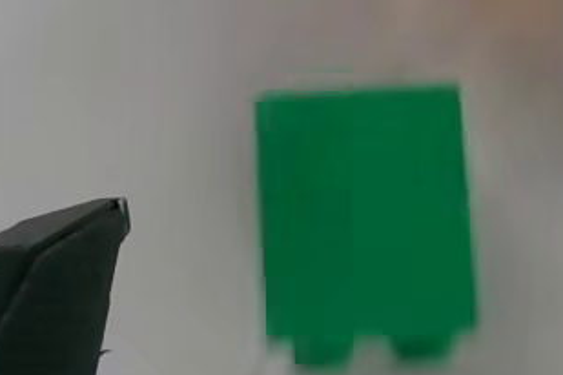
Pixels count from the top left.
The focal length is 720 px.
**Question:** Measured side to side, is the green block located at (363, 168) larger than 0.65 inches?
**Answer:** Yes.

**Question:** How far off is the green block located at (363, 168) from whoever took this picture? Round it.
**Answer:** Looks like 11 centimeters.

